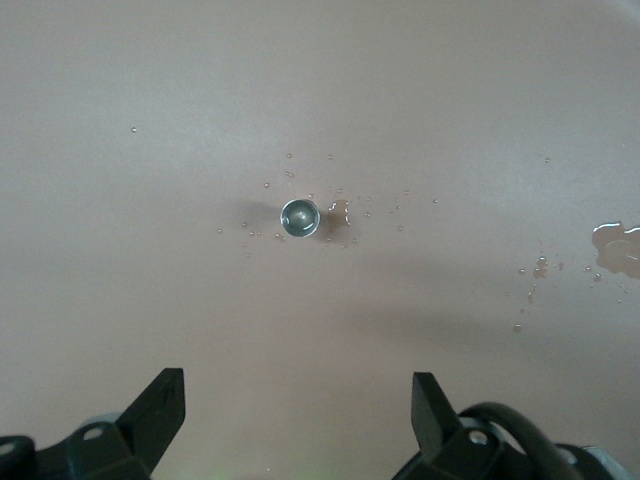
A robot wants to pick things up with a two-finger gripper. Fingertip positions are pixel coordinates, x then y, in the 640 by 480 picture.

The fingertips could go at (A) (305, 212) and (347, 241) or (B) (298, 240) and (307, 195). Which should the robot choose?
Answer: B

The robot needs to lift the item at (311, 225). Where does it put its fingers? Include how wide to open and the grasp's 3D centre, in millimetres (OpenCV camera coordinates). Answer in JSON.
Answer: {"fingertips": [[280, 202], [321, 232]], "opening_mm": 67, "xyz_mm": [-29, -35, 511]}

